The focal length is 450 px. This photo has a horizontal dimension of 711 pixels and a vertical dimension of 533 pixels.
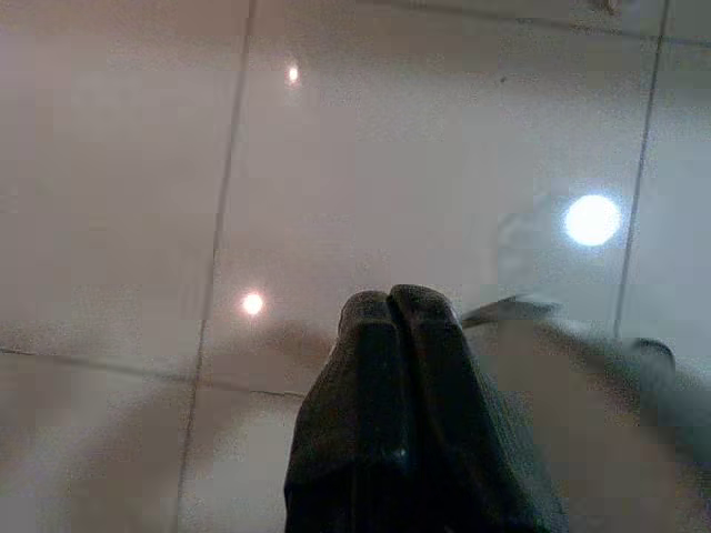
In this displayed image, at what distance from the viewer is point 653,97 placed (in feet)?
2.04

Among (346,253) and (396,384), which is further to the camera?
(346,253)

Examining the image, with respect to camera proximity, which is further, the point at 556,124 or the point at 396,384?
the point at 556,124

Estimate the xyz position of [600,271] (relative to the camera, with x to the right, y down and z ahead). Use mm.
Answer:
(340, 9, 637)

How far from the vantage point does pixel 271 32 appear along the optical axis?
0.63 m

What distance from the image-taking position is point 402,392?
2.54 inches

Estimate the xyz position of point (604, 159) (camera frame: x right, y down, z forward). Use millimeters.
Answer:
(348, -150, 638)

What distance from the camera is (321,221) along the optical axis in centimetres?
64.2

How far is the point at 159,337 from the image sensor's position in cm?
65.1

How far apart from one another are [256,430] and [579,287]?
501 millimetres

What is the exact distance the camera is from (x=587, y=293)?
2.071 feet

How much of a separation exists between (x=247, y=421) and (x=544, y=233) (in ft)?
1.65

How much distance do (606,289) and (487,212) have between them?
19.8 centimetres

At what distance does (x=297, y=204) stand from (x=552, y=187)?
1.189 ft

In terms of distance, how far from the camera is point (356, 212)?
0.64 m

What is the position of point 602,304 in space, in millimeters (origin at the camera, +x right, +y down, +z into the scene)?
(340, 55, 629)

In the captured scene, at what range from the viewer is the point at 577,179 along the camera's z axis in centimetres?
63.6

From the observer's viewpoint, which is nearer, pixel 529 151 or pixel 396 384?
pixel 396 384

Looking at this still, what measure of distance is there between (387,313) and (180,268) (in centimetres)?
62.0

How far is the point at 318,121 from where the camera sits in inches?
25.06

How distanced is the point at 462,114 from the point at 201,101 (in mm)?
370
